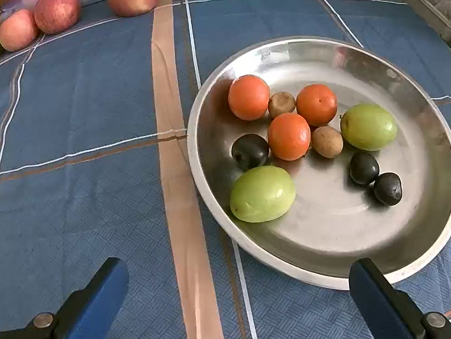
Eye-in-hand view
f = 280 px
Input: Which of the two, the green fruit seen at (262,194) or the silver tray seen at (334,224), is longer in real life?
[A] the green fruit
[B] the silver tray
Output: B
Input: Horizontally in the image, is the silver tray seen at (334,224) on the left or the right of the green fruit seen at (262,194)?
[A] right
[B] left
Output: A
